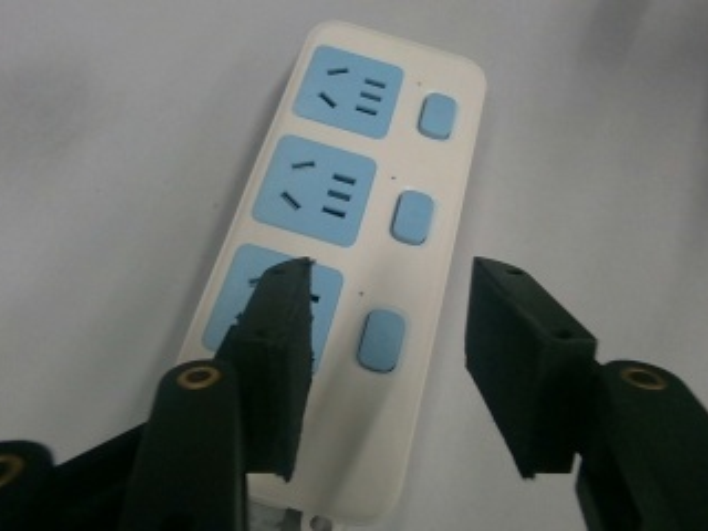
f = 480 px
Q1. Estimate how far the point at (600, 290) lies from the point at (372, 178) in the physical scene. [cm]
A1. 10.2

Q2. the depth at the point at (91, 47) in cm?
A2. 20.2

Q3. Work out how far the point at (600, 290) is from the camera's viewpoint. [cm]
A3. 18.9

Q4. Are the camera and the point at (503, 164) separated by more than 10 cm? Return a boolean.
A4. true

